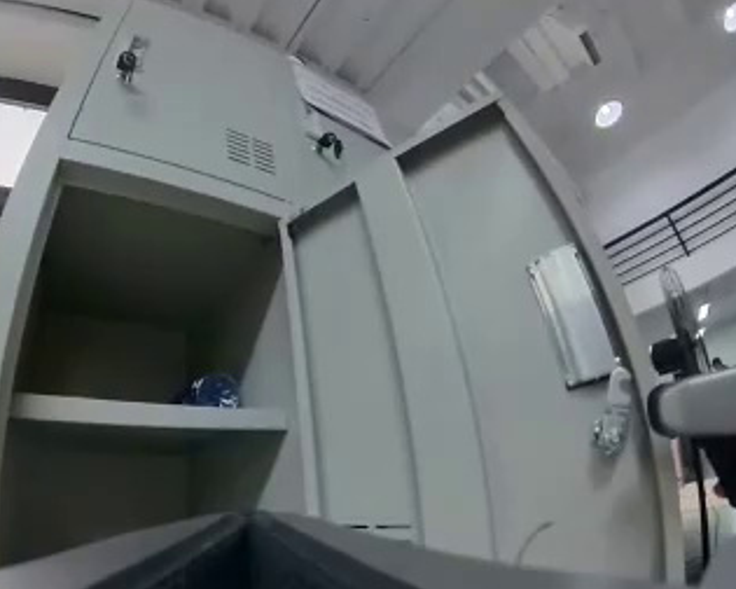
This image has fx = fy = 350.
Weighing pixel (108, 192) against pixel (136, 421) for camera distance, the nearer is pixel (136, 421).
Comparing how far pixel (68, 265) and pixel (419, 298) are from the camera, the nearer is pixel (419, 298).
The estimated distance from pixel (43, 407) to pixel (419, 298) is 30.9 cm.
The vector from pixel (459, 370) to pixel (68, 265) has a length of 47.1 cm.
